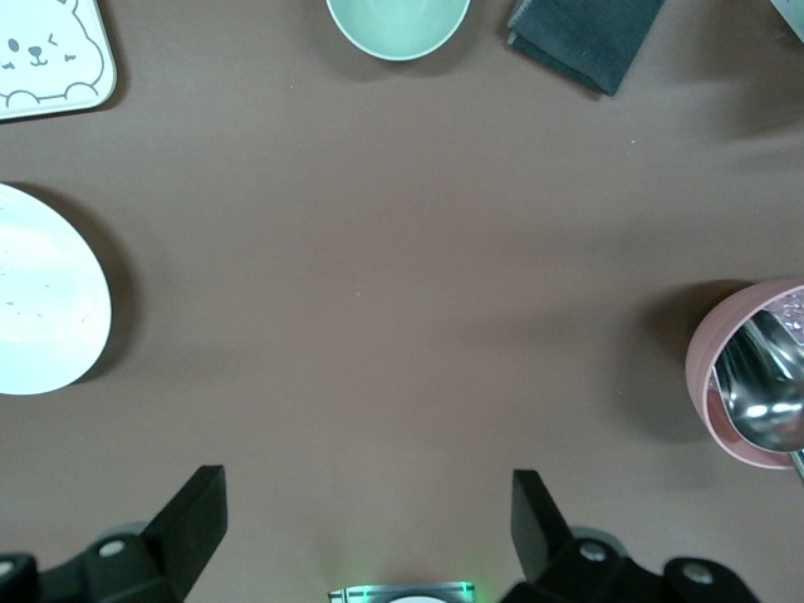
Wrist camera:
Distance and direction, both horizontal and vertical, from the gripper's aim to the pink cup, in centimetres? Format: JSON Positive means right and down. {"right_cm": 31.9, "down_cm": -0.5}
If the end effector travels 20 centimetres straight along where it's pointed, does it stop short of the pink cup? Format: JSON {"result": true}
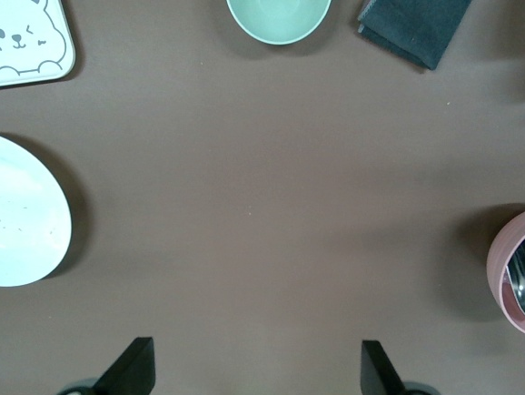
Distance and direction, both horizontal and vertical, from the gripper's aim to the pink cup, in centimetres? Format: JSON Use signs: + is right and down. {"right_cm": 32.0, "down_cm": -0.8}
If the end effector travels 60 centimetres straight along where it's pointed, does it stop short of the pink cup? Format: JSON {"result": false}
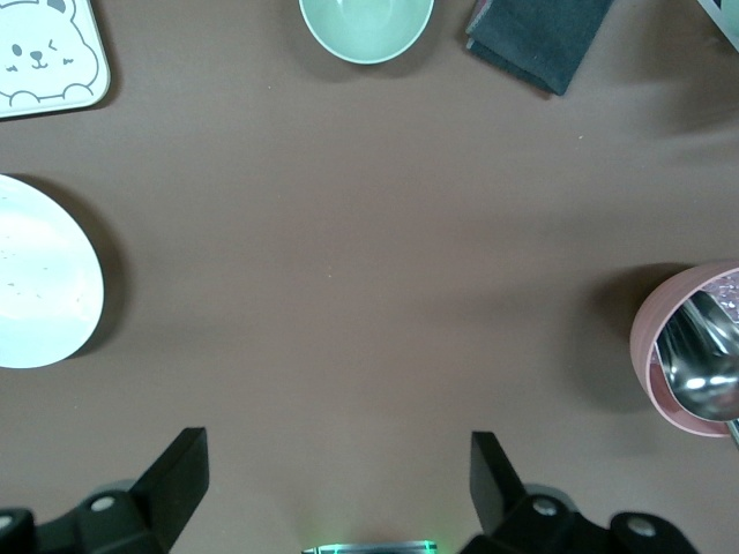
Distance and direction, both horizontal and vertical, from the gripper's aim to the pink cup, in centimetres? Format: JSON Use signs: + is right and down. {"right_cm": 32.4, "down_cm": -0.5}
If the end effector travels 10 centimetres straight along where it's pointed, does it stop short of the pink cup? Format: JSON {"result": true}
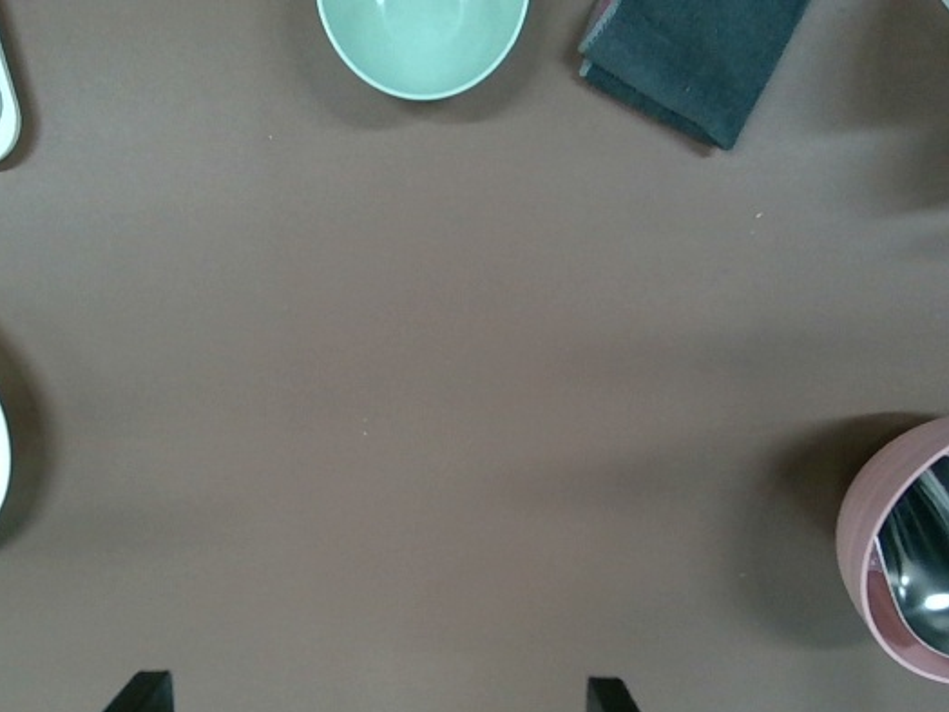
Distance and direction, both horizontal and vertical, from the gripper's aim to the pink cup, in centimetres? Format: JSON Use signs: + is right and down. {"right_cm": 32.4, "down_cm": -0.5}
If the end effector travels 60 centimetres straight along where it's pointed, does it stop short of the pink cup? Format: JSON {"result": false}
